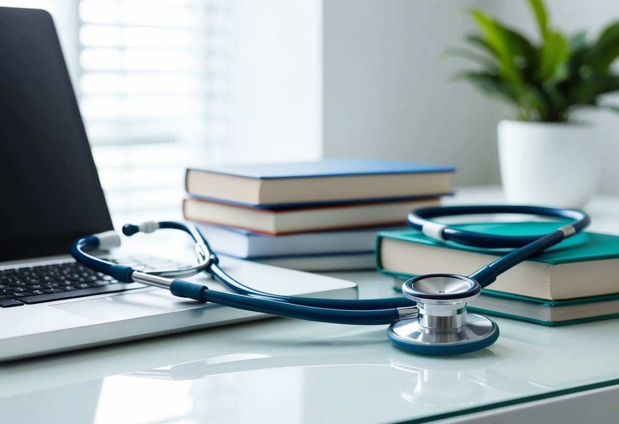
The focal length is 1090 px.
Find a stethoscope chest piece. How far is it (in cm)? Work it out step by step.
Location: (443, 317)
Edge pixels: (391, 324), (495, 323)
Span in pixels = √((495 - 391)² + (324 - 323)²) = 104 px
Actual span ≈ 5.0 cm
Distance = focal length × actual span / span in pixels = 1090 × 5.0 / 104 = 52.4 cm
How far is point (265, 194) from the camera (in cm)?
70.0
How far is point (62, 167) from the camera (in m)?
0.703
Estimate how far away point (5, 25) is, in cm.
70.6
